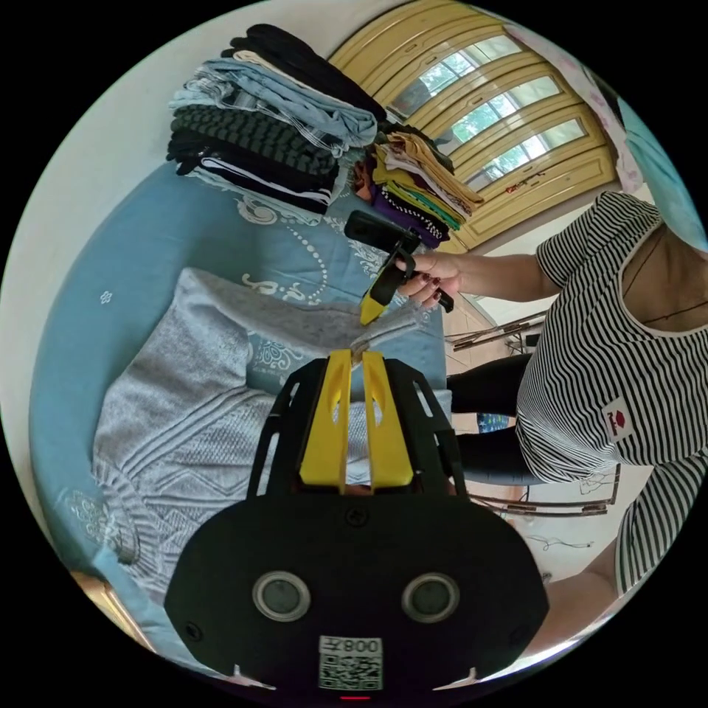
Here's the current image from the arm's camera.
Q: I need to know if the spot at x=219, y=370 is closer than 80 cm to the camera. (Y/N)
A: Y
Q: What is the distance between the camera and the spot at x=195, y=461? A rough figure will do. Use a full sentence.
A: Relative to the camera, the spot at x=195, y=461 sits at a depth of 29 cm.
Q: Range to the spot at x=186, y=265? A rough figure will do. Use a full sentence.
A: Looking through the camera, the spot at x=186, y=265 is about 34 cm away.
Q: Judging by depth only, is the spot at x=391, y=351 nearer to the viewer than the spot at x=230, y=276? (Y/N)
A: N
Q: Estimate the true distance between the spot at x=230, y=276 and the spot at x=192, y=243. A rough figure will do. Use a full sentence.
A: The direct distance between the spot at x=230, y=276 and the spot at x=192, y=243 works out to 14 cm.
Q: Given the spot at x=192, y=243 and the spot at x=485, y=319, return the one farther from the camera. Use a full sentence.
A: Of the pair the spot at x=192, y=243 and the spot at x=485, y=319, the one farther out is the spot at x=485, y=319.
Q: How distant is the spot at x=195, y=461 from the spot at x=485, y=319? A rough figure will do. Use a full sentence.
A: The distance separating the spot at x=485, y=319 and the spot at x=195, y=461 is roughly 351 cm.
